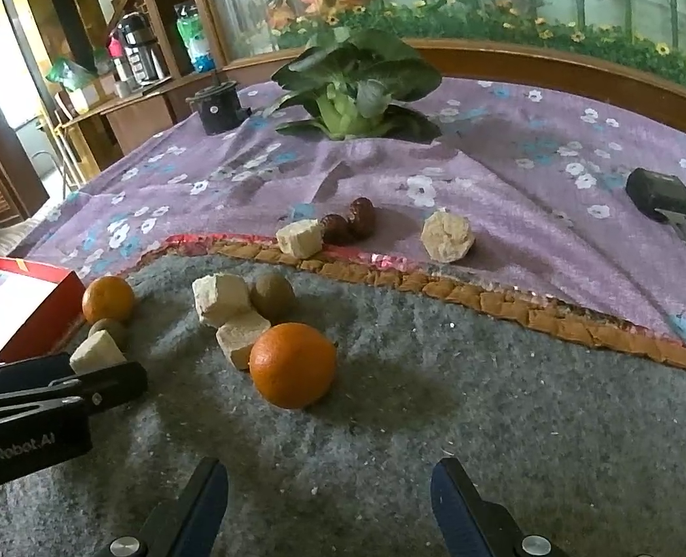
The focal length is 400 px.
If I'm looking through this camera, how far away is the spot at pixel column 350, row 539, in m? It's about 0.115 meters away.
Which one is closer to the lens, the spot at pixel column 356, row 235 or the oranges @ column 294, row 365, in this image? Pretty sure it's the oranges @ column 294, row 365.
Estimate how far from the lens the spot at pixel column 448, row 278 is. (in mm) The spot at pixel column 448, row 278 sits about 197 millimeters away.
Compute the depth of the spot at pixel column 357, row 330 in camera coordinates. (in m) Depth: 0.185 meters.
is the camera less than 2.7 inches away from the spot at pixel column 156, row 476 No
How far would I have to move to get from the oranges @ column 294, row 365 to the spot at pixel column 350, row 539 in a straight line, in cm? About 6.5 centimeters apart.
